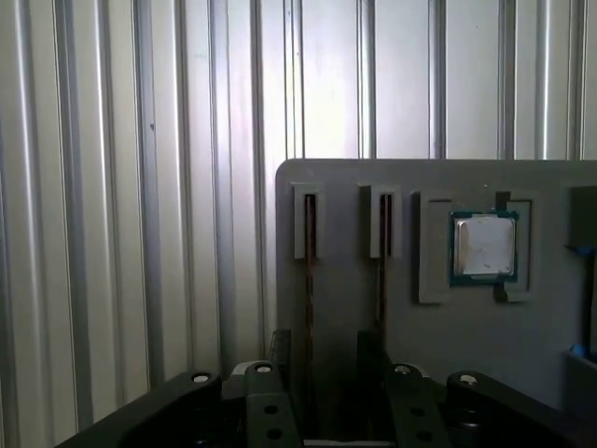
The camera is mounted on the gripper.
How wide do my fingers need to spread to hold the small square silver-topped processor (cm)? 3.3
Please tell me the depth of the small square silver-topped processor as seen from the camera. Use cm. 18.7
